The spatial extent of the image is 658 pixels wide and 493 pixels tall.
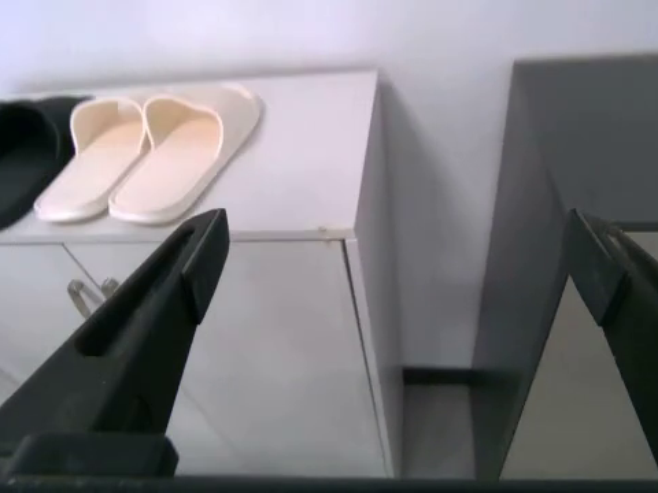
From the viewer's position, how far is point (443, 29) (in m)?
0.576

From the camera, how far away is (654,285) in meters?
0.088

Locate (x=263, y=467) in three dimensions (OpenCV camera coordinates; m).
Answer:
(-0.132, 0.463, 0.952)

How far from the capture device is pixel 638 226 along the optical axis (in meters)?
0.367

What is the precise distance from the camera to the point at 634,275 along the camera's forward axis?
9.1 cm

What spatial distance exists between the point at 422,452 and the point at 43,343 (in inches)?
29.88

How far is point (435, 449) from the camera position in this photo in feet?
3.200

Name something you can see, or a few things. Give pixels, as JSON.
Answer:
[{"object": "white slippers", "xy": [145, 152]}]

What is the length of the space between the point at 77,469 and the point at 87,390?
1.5cm

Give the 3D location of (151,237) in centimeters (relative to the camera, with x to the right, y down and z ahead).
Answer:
(-18.1, -0.9, 48.2)

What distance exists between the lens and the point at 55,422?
2.59 inches

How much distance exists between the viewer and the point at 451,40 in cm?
58.5

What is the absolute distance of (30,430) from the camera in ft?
0.213
